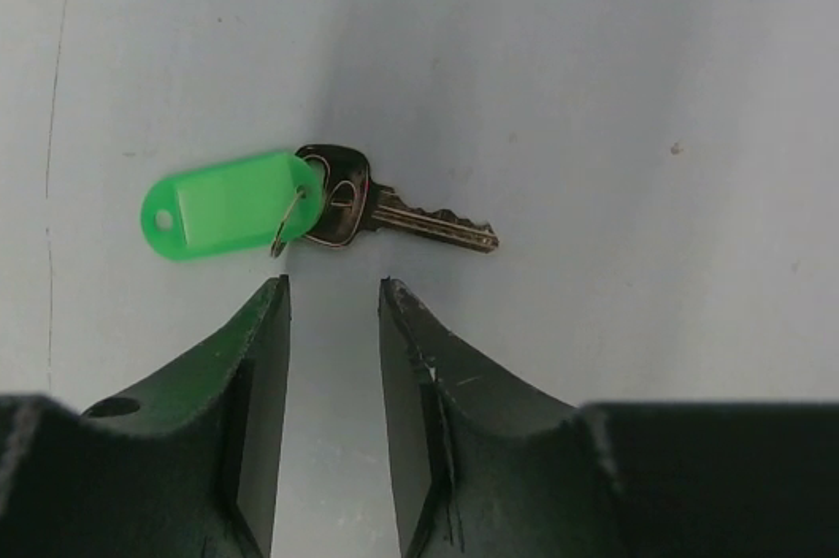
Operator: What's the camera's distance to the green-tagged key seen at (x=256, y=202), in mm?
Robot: ~156 mm
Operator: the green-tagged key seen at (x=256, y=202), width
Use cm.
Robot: ~2.2 cm
